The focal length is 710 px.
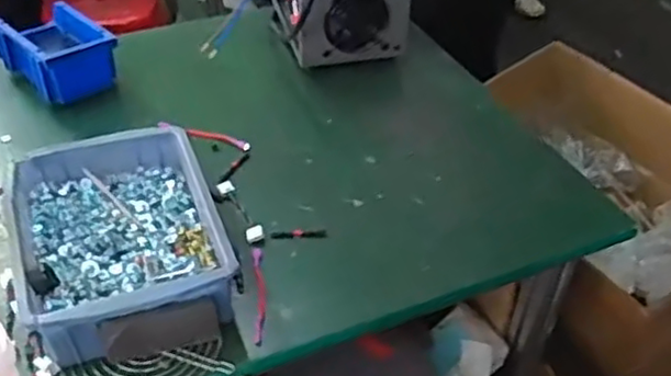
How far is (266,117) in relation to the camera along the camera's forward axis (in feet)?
3.04

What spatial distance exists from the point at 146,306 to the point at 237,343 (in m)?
0.09

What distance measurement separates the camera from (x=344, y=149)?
2.897 ft

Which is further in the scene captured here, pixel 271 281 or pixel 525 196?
pixel 525 196

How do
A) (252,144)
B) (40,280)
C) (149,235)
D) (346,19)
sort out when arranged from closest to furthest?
(40,280) → (149,235) → (252,144) → (346,19)

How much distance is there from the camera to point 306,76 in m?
1.01

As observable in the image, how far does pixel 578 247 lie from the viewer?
0.77m

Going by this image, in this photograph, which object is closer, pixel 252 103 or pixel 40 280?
pixel 40 280

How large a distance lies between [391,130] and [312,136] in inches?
3.98

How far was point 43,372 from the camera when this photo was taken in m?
0.61

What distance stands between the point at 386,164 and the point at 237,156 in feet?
0.58

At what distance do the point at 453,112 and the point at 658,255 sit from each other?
20.87 inches

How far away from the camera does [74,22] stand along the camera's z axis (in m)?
0.99

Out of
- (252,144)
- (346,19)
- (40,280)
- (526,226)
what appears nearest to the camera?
(40,280)

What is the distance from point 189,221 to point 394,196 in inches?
9.40

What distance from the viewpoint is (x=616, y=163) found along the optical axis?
128.3cm

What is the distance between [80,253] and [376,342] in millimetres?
399

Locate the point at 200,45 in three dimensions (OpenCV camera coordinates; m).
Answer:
(-0.184, -0.190, 1.002)

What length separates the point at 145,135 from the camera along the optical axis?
780 millimetres

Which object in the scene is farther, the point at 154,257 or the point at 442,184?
the point at 442,184

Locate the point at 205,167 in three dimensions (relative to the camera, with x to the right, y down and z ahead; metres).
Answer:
(-0.152, -0.022, 0.844)

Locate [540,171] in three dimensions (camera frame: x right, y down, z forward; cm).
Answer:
(23.4, -1.6, 82.0)

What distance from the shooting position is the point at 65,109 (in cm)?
94.7
